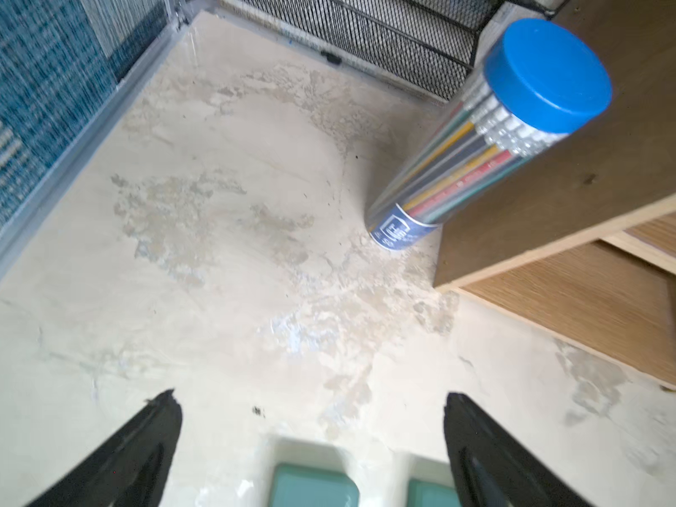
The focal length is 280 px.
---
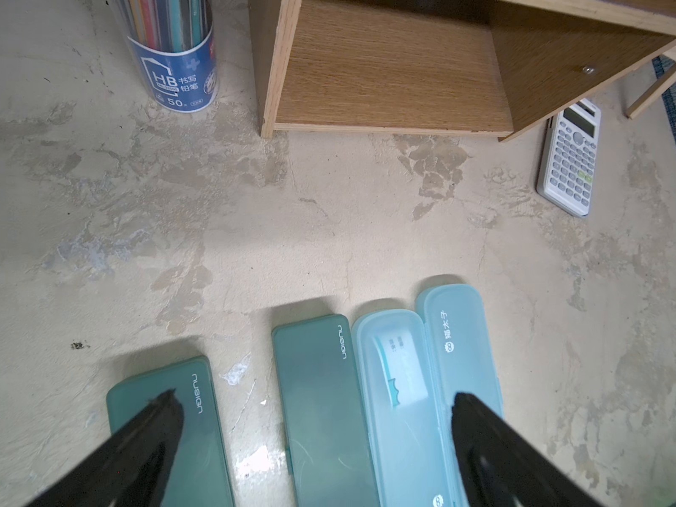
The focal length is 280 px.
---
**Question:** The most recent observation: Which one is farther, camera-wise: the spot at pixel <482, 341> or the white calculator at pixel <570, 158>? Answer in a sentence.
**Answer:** Comparing the white calculator at pixel <570, 158> and the spot at pixel <482, 341>, the more distant object is the white calculator at pixel <570, 158>.

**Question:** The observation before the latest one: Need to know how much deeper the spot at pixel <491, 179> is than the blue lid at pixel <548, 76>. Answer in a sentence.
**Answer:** Depth-wise, the spot at pixel <491, 179> exceeds the blue lid at pixel <548, 76> by 51 millimeters.

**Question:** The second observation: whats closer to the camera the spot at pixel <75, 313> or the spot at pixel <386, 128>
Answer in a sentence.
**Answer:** Of the spot at pixel <75, 313> and the spot at pixel <386, 128>, nearest the camera position is the spot at pixel <75, 313>.

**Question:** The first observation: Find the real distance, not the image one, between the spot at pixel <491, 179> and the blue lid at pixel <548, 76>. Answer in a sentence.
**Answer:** The actual distance between the spot at pixel <491, 179> and the blue lid at pixel <548, 76> is close to 64 millimeters.

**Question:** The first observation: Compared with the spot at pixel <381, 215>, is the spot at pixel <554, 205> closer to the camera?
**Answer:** Yes

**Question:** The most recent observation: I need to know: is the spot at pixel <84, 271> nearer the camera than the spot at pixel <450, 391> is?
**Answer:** Yes

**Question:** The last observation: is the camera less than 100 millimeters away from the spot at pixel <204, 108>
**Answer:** No

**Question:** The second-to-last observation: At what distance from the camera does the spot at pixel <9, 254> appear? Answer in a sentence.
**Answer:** From where the picture was taken, the spot at pixel <9, 254> is about 229 millimeters away.

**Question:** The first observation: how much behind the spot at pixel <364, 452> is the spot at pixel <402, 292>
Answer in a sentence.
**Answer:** From the camera, the spot at pixel <402, 292> is more distant than the spot at pixel <364, 452> by 62 millimeters.

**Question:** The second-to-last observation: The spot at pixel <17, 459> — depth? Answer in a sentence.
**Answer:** The spot at pixel <17, 459> is at a depth of 193 millimeters.

